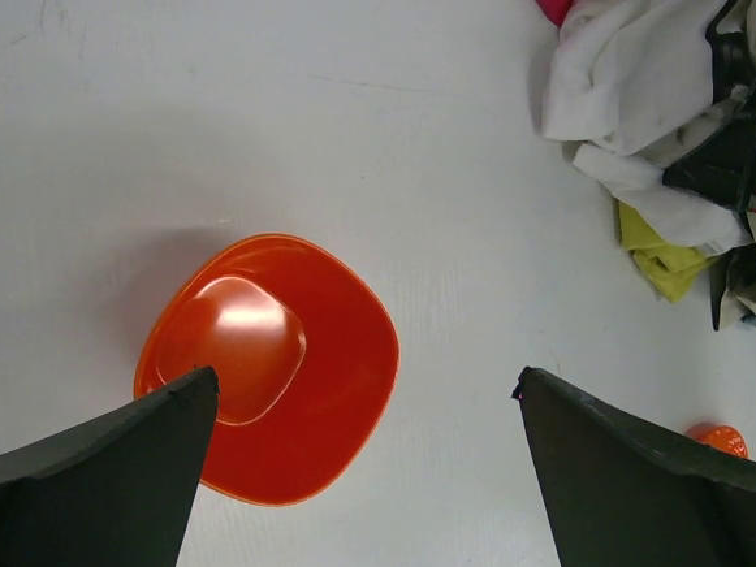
<question>The gripper stays where it is. In which sideways direction in the picture should the white garment at x=631, y=78 be moved to line up with it?</question>
<answer>left</answer>
<question>Is the cloth at x=672, y=267 positioned to the left of the end effector?</question>
<answer>no</answer>
<question>To put the cloth at x=672, y=267 at the white garment at x=631, y=78, which way in the frame must it move? Answer with up or down.</question>
<answer>up</answer>
